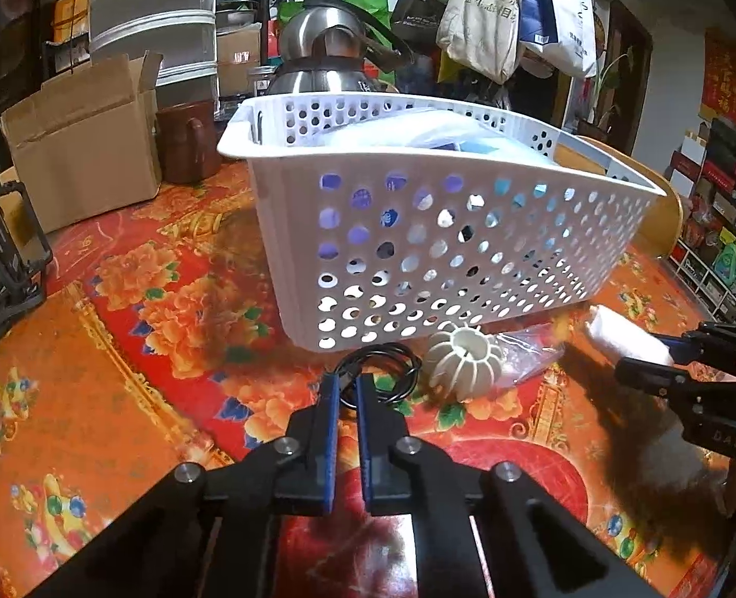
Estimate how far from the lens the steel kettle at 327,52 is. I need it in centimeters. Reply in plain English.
The estimated depth of the steel kettle at 327,52 from the camera is 31.5 centimeters.
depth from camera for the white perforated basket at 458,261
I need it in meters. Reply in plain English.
In camera coordinates, the white perforated basket at 458,261 has a depth of 0.143 meters.
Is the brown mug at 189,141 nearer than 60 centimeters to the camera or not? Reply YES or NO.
YES
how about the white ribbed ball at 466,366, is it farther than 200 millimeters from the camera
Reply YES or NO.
NO
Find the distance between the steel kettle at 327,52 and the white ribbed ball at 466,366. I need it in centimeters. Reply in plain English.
The 3D distance between the steel kettle at 327,52 and the white ribbed ball at 466,366 comes to 39.1 centimeters.
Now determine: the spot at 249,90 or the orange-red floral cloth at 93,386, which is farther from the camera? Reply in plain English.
Of the spot at 249,90 and the orange-red floral cloth at 93,386, the more distant from the viewpoint is the spot at 249,90.
